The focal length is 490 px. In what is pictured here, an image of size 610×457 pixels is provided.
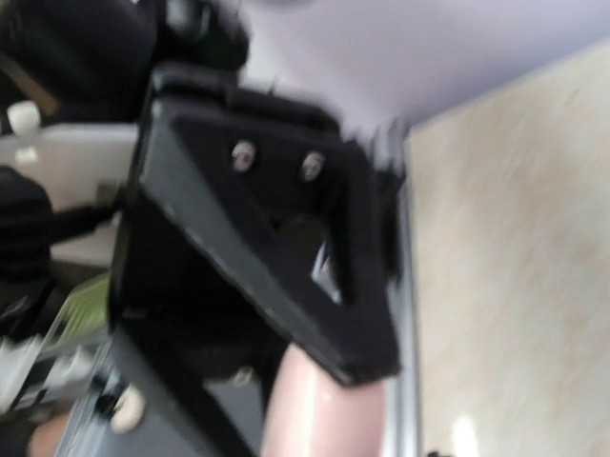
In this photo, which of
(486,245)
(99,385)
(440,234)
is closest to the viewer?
(486,245)

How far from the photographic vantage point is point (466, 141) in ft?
1.966

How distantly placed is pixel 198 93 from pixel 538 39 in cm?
65.8

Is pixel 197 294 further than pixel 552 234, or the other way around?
pixel 552 234

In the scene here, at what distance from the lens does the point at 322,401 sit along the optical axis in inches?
3.47

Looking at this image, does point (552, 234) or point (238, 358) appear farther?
point (552, 234)

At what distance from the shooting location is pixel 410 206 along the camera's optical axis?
0.581m

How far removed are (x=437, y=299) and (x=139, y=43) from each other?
0.370m

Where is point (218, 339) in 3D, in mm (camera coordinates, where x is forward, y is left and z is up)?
(160, 27, -37)

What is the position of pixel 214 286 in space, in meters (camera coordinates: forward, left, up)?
(0.163, 0.029, -0.019)

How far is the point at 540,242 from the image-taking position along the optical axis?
16.85 inches

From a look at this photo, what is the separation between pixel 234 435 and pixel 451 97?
0.681 meters

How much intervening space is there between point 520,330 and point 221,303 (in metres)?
0.306

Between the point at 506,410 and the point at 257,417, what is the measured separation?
10.04 inches

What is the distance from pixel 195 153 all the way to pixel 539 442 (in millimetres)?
330

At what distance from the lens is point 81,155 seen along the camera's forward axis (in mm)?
137

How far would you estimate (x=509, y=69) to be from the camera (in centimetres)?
66.2

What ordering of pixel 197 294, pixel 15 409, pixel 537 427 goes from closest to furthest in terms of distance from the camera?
pixel 197 294, pixel 537 427, pixel 15 409

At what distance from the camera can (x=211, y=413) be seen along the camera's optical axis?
5.19 inches

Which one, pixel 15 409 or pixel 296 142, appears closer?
pixel 296 142

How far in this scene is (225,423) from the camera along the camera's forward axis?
0.131 m

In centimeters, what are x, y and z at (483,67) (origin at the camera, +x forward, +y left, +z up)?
(66.6, -26.8, 23.7)

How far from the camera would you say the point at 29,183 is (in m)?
0.120
